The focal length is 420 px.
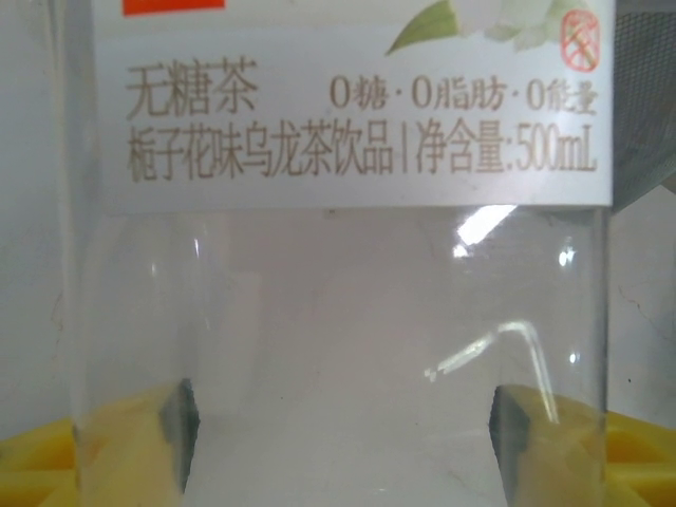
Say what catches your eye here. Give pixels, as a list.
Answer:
- white printed label [350, 96]
- clear bottle [338, 317]

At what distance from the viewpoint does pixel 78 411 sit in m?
0.229

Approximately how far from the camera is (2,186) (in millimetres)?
295

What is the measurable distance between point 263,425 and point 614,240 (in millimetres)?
371

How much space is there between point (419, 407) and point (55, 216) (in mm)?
286

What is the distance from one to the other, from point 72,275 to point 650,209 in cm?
54.3

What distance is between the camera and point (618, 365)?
32.5 centimetres

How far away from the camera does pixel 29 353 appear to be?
0.241m

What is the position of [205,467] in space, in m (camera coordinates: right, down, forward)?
(-0.074, 0.120, 0.230)

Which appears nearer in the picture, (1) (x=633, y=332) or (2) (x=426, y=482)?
(2) (x=426, y=482)

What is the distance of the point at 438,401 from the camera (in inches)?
10.98

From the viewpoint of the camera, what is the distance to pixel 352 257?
326mm

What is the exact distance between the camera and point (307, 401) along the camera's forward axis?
261mm

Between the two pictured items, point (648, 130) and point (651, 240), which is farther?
point (651, 240)

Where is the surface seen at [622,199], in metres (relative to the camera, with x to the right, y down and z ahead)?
(0.275, -0.052, 0.398)

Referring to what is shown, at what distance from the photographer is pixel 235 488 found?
228mm

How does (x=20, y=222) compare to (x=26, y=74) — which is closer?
(x=20, y=222)

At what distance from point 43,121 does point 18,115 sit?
0.063 feet
